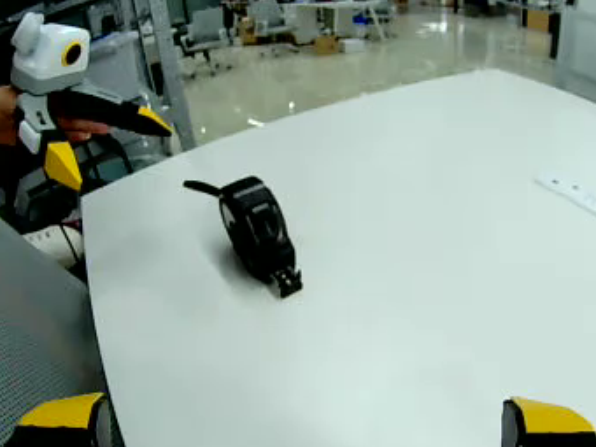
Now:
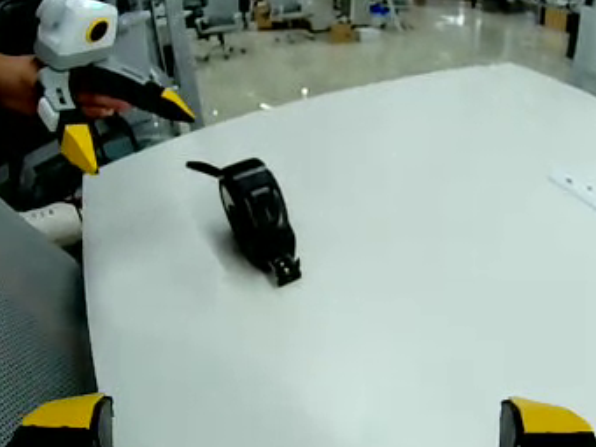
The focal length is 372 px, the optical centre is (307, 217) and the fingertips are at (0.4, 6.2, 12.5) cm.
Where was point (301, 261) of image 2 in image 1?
[302, 273]
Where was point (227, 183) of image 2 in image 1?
[227, 201]
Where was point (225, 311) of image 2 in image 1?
[228, 324]
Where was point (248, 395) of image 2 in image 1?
[256, 402]
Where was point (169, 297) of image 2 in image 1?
[174, 312]
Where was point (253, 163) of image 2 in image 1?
[251, 181]
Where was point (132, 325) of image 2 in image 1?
[137, 341]
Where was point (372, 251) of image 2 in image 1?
[368, 260]
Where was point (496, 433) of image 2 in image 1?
[499, 434]
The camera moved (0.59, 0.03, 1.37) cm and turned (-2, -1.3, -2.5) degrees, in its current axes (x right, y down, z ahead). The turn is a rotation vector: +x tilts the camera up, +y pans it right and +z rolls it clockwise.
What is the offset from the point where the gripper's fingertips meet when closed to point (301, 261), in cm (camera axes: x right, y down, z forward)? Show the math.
Match in image 1: (302, 273)
Lens distortion: small
Without the rotation = (302, 273) rotated by (2, 1.3, 2.5) degrees = (308, 260)
Parallax in x = 308 - 301 = 7 px, too small to triangulate
Depth by eye ≈ 34.6 cm
Right of the camera = (x - centre x) × depth / focal length = (301 - 307) × 34.6 / 372 = -0.6 cm
Down from the camera = (y - centre y) × depth / focal length = (261 - 217) × 34.6 / 372 = 4.1 cm
From the fingertips = (right, down, depth) - fingertips = (-0.6, 4.1, 34.6) - (0.4, 6.2, 12.5) = (-1.0, -2.1, 22.1) cm
Would the fingertips close on that exact spot? no
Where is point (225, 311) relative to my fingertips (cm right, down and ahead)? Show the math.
Match in image 1: (228, 324)
Lens distortion: small
Without the rotation = (228, 324) rotated by (2, 1.3, 2.5) degrees = (233, 306)
Parallax in x = 233 - 225 = 8 px, too small to triangulate
Depth by eye ≈ 30.1 cm
Right of the camera ≈ -7.0 cm
Down from the camera ≈ 7.9 cm
From the fingertips = (right, down, depth) - fingertips = (-7.0, 7.9, 30.1) - (0.4, 6.2, 12.5) = (-7.4, 1.7, 17.6) cm
Would the fingertips close on that exact spot? no
